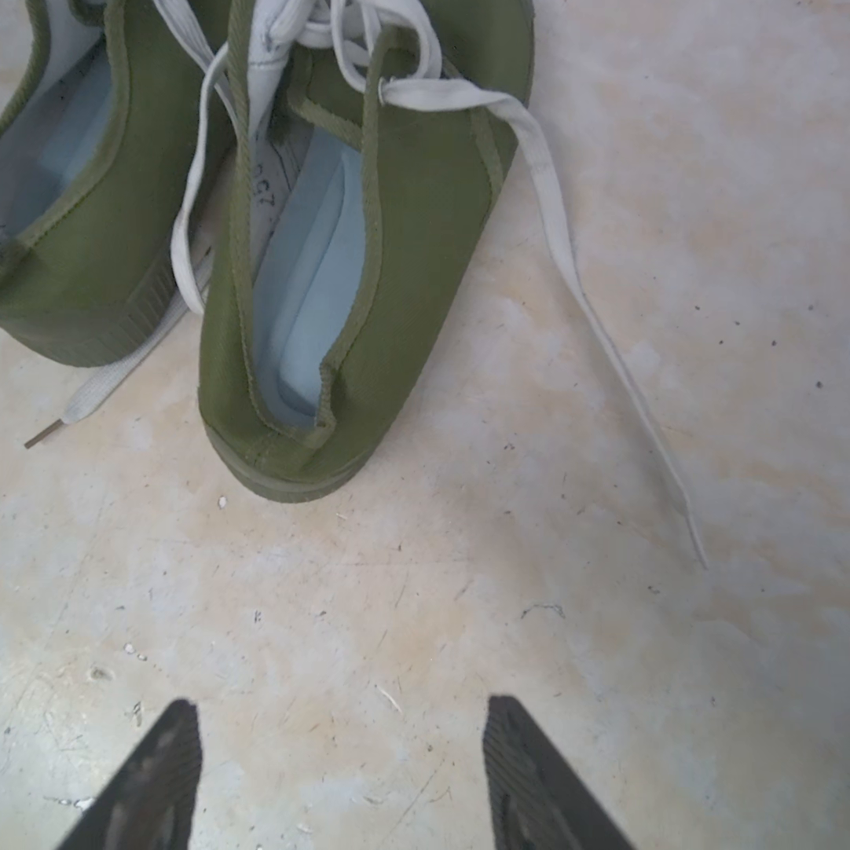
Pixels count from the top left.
The scene depth at the insole seen at (314,255) is 8.2 in.
The alignment correction needed for the insole seen at (314,255) in the gripper's frame is 0.6 in left and 1.7 in up.
